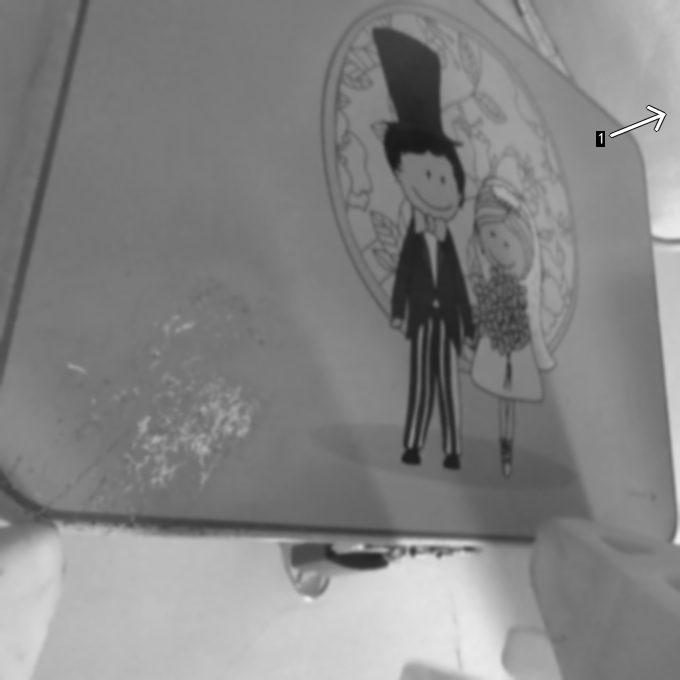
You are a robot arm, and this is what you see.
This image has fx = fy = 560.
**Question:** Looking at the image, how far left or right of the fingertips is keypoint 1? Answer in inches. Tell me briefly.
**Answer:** Should be 9.8 inches right.

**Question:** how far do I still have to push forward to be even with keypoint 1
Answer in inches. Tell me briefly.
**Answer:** 12.7 inches along the approach axis.

